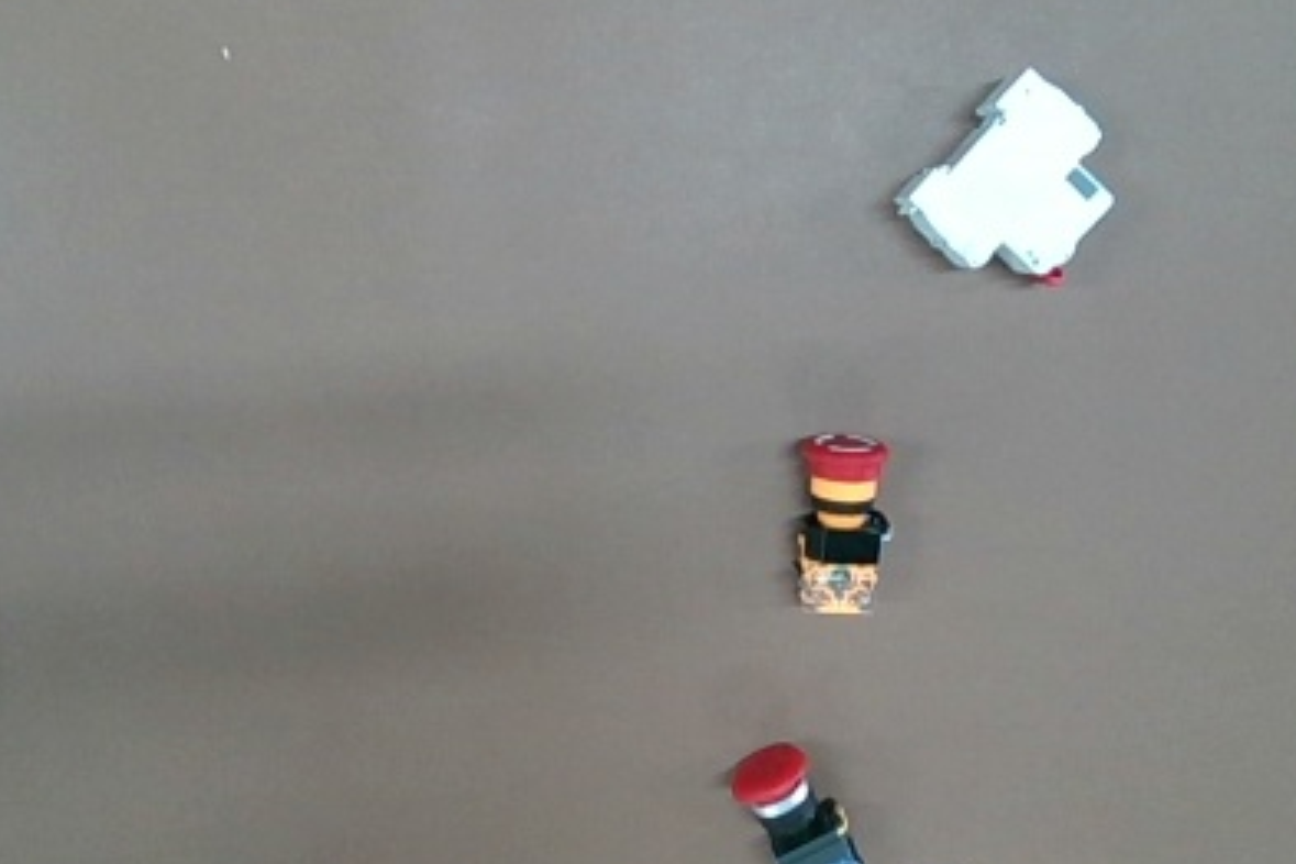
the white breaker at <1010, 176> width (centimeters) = 8.3
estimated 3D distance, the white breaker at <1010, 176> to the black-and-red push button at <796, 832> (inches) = 12.2
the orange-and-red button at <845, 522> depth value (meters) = 0.567
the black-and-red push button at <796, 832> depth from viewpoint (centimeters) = 59.4
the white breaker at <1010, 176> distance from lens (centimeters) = 53.5
